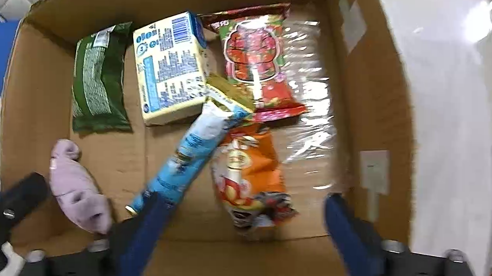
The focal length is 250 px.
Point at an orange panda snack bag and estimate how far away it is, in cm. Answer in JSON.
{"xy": [245, 165], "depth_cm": 16.2}
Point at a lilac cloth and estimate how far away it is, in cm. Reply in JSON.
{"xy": [72, 186], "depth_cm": 18.6}
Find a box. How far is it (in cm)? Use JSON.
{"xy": [170, 46], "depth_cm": 18.3}
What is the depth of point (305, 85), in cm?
21.0
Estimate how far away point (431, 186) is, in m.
0.190
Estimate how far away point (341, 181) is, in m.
0.197
